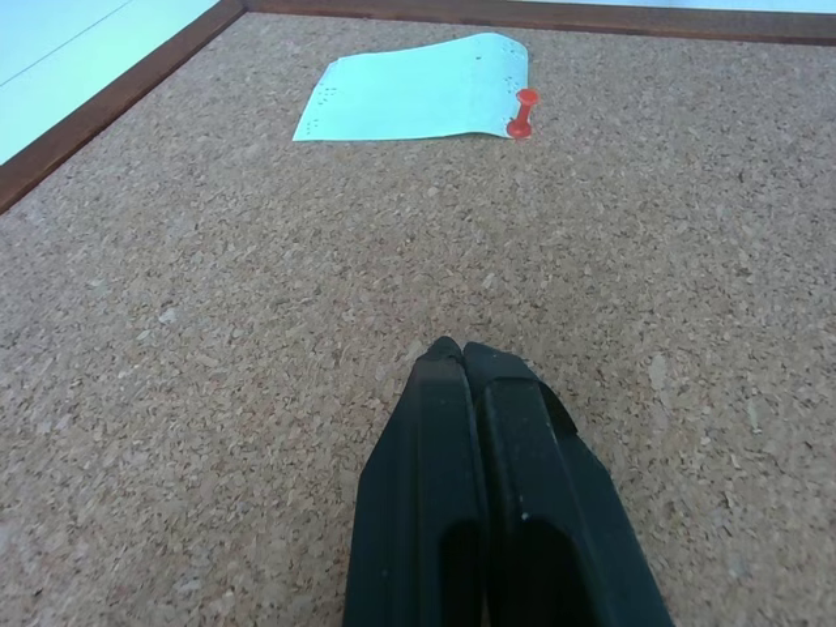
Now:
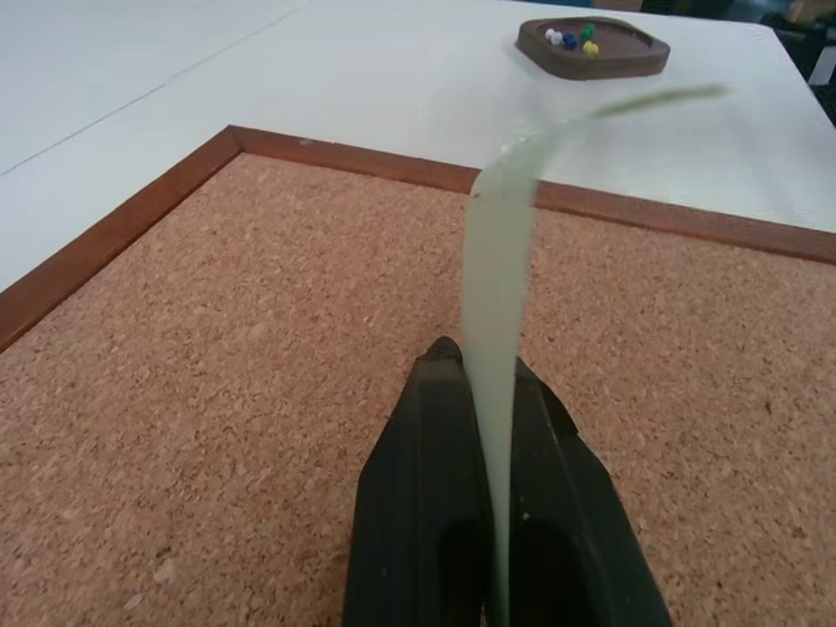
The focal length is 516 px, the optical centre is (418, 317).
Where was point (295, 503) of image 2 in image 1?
[278, 267]
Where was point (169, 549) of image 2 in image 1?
[176, 301]
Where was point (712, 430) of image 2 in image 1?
[675, 196]
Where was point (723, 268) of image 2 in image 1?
[723, 63]
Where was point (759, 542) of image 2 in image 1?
[701, 279]
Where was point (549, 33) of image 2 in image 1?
out of view
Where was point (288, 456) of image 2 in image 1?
[274, 235]
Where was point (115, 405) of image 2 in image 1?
[135, 210]
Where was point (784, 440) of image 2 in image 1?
[750, 201]
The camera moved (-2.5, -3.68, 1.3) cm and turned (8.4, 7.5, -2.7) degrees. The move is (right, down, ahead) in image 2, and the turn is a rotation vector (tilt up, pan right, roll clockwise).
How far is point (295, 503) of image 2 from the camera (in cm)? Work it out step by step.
Match in image 1: (278, 267)
Lens distortion: small
With the camera's turn undone = (278, 267) rotated by (-8.4, -7.5, 2.7) degrees = (204, 334)
Parallax in y = 334 - 503 = -169 px
Pixels from centre = 334 - 317 = 17 px
Depth = (focal length * move down - pixels from centre * move ahead) / parallax = (516 * (-3.68) - 17 * 1.3) / (-169) = (-1898.88 - 22.1) / (-169) = -1920.98 / (-169) = 11.4 cm
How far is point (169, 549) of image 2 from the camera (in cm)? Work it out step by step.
Match in image 1: (176, 301)
Lens distortion: small
With the camera's turn undone = (176, 301) rotated by (-8.4, -7.5, 2.7) degrees = (85, 365)
Parallax in y = 365 - 549 = -184 px
Pixels from centre = 365 - 317 = 48 px
Depth = (focal length * move down - pixels from centre * move ahead) / parallax = (516 * (-3.68) - 48 * 1.3) / (-184) = (-1898.88 - 62.4) / (-184) = -1961.28 / (-184) = 10.7 cm
